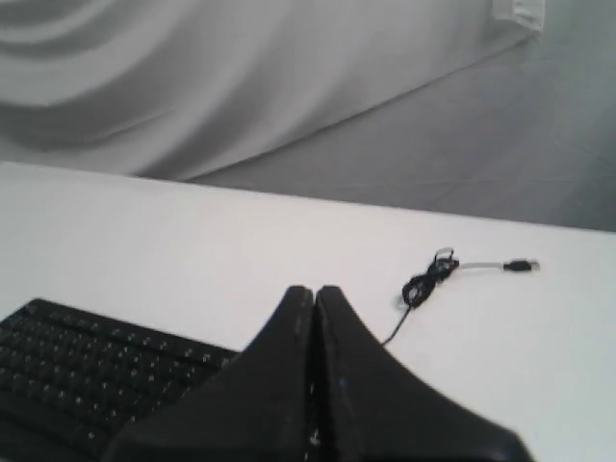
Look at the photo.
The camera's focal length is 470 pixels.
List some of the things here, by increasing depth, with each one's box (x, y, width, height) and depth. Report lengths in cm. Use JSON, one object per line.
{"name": "black keyboard", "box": [0, 299, 236, 160], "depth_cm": 40.4}
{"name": "black USB cable", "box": [381, 247, 159, 99], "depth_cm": 52.1}
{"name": "gray fabric curtain", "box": [193, 0, 423, 231], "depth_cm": 83.2}
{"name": "gray fabric curtain", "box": [0, 0, 527, 180], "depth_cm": 87.4}

